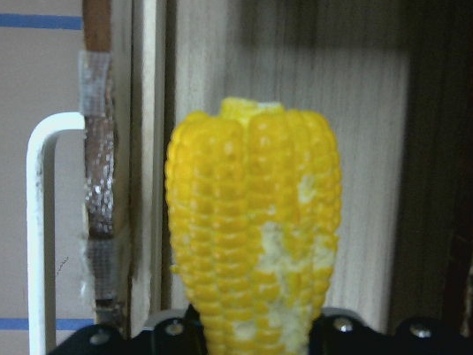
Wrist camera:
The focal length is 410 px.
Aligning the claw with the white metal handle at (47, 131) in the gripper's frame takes 81mm left and 61mm up.
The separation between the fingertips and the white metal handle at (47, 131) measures 102mm.
